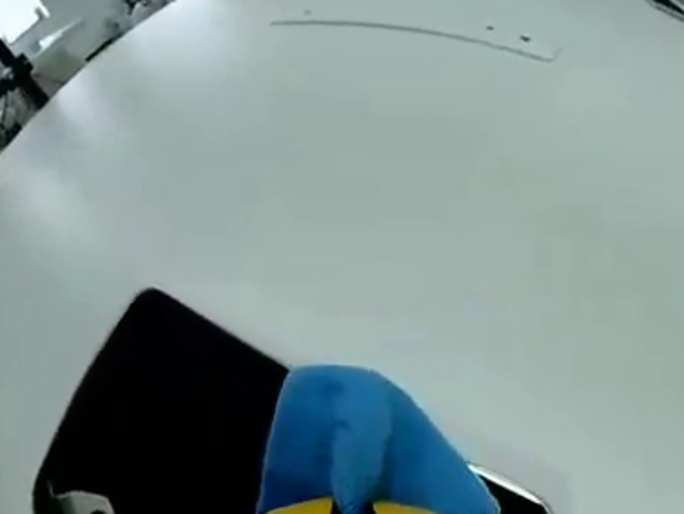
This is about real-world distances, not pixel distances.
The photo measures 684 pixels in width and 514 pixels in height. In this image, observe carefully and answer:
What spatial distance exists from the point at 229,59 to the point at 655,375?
422mm

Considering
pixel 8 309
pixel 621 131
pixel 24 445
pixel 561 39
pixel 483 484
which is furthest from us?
pixel 561 39

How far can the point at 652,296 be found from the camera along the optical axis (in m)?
0.142

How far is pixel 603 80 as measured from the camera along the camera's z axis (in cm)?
23.9

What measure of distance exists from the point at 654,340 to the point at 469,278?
0.316 ft

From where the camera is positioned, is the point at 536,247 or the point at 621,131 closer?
the point at 536,247

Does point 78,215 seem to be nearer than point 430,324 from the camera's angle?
No

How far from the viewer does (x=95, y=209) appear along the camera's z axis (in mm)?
259

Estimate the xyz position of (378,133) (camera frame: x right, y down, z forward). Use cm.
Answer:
(2.2, -7.7, 22.9)

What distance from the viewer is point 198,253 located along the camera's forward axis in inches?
8.05

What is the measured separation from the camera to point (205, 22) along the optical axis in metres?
0.460

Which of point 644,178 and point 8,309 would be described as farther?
point 8,309

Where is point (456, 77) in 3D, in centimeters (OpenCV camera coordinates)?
(8.3, -13.6, 25.4)

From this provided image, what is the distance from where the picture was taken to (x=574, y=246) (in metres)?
0.164

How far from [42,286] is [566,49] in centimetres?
48.1

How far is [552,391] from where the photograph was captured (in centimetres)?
13.1

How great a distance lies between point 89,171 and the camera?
29.7cm

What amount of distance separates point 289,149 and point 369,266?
10.4 centimetres

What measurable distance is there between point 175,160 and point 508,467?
0.280 meters

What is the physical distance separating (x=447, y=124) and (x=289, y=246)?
0.124 metres

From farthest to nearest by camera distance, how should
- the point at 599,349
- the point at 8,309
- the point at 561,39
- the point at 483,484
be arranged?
the point at 561,39 > the point at 8,309 > the point at 599,349 > the point at 483,484

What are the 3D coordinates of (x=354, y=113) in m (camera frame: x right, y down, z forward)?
(0.009, -0.097, 0.246)

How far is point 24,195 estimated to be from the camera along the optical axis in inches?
13.01
